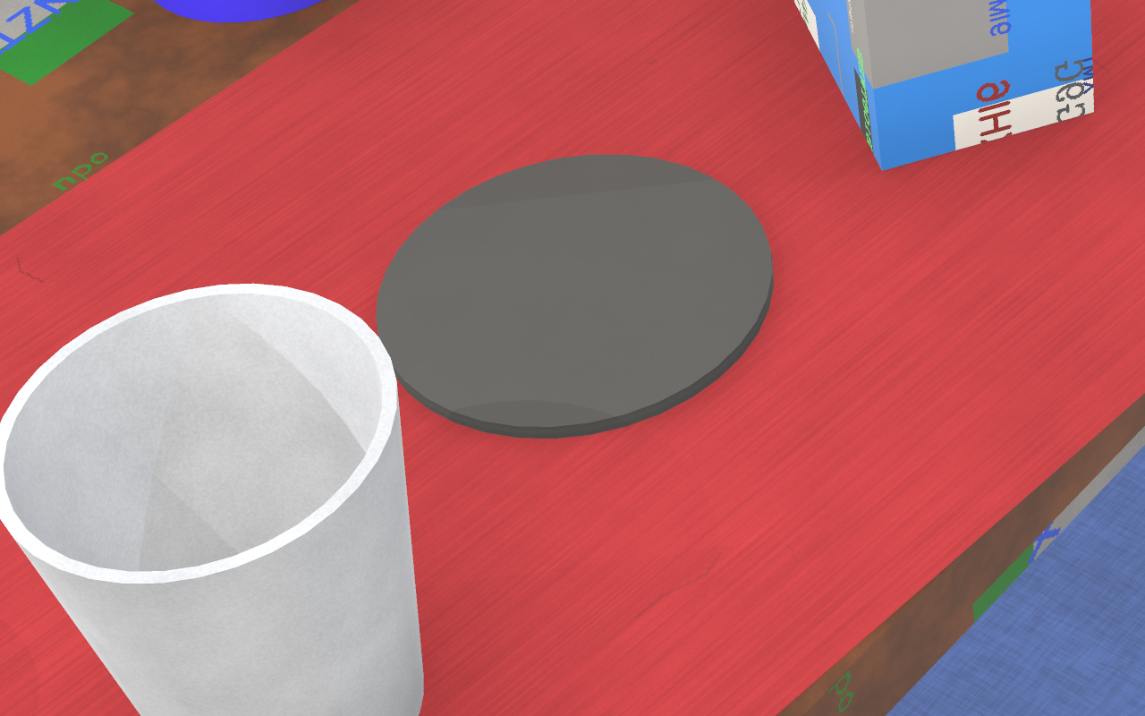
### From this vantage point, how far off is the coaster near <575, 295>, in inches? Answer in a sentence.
The depth is 25.8 inches.

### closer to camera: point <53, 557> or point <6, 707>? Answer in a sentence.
Point <53, 557> is closest.

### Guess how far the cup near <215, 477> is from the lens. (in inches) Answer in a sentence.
The depth is 22.6 inches.

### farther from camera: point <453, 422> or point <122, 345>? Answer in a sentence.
Point <453, 422> is more distant.

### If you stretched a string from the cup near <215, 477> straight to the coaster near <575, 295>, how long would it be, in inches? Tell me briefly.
About 4.7 inches apart.

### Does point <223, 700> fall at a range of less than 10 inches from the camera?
Nope.

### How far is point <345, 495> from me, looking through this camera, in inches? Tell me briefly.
Roughly 19.7 inches.

